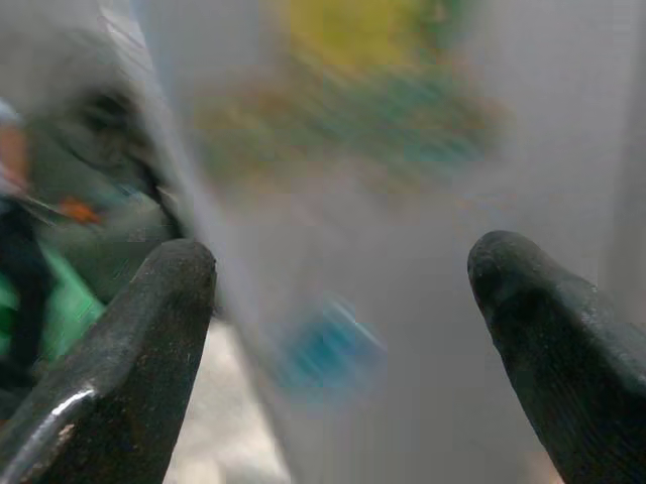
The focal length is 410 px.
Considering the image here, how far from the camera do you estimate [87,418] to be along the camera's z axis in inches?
2.12

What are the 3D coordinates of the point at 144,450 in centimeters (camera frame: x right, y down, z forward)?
(-2.8, 3.4, 6.5)

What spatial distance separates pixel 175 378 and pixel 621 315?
76 mm

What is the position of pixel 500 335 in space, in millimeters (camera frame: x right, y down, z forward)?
(38, 21, 87)

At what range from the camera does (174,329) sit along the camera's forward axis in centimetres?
7.5

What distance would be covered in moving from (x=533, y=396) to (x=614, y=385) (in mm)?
21

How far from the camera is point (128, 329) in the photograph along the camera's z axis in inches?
2.55

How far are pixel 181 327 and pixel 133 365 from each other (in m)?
0.017

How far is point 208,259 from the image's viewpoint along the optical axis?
0.318 feet

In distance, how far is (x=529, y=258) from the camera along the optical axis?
0.267 ft

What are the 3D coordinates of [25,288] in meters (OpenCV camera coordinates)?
(-0.655, 0.115, 0.900)

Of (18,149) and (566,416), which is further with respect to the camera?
(18,149)

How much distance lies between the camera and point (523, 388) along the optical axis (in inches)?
3.16

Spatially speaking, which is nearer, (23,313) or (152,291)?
(152,291)

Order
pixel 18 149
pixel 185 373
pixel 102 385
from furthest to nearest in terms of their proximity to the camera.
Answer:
pixel 18 149
pixel 185 373
pixel 102 385

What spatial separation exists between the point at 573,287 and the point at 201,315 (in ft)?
0.241

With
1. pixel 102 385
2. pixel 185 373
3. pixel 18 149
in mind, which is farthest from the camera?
pixel 18 149

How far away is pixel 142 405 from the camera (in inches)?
2.50

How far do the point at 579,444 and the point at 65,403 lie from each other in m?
0.079

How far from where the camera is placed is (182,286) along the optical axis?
0.266 feet

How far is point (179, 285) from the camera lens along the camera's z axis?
8.0 centimetres

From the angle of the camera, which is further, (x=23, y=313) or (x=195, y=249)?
(x=23, y=313)
